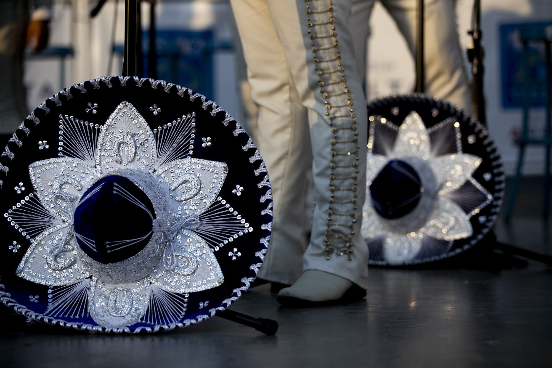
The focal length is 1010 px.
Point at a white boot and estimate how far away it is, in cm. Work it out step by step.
Pixel: (319, 289)
Endpoints: (278, 293), (363, 289)
Apparent span = √((363 - 278)² + (293 - 289)²) = 85 px
Real span ≈ 22.2 cm
Distance from the camera = focal length × real span / apparent span = 1010 × 22.2 / 85 = 263.8 cm
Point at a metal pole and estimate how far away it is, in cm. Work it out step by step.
Pixel: (250, 321)
Endpoints: (217, 312), (277, 329)
Apparent span = √((277 - 217)² + (329 - 312)²) = 62 px
Real span ≈ 14.1 cm
Distance from the camera = focal length × real span / apparent span = 1010 × 14.1 / 62 = 229.7 cm
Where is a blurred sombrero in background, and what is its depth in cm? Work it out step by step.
Pixel: (427, 180)
Endpoints: (424, 261), (429, 95)
Apparent span = √((429 - 424)² + (261 - 95)²) = 166 px
Real span ≈ 55.1 cm
Distance from the camera = focal length × real span / apparent span = 1010 × 55.1 / 166 = 335.2 cm
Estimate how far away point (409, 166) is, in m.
3.291
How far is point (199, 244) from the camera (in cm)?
231.9
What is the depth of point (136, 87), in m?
2.326
